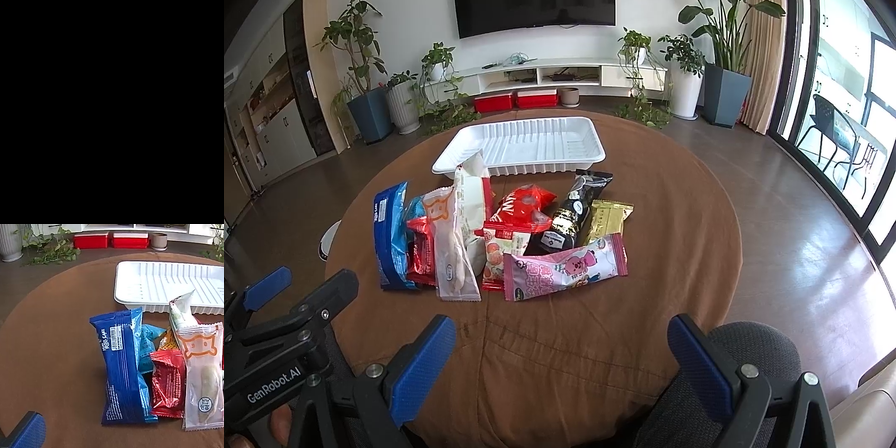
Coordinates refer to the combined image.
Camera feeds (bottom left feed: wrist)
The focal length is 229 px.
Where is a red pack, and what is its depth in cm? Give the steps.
Location: (167, 384)
Endpoints: (167, 348), (169, 417)
Size in the image = √((169 − 167)² + (417 − 348)²) = 69 px
Real size ≈ 7.6 cm
Depth = focal length × real size ÷ size in the image = 229 × 7.6 ÷ 69 = 25.2 cm
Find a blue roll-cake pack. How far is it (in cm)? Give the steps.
Location: (122, 368)
Endpoints: (114, 312), (130, 424)
Size in the image = √((130 − 114)² + (424 − 312)²) = 113 px
Real size ≈ 12.0 cm
Depth = focal length × real size ÷ size in the image = 229 × 12.0 ÷ 113 = 24.3 cm
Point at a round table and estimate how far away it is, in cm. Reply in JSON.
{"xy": [57, 342], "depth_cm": 34.3}
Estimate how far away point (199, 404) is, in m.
0.233
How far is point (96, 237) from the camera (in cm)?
200.5
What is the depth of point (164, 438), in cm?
23.1
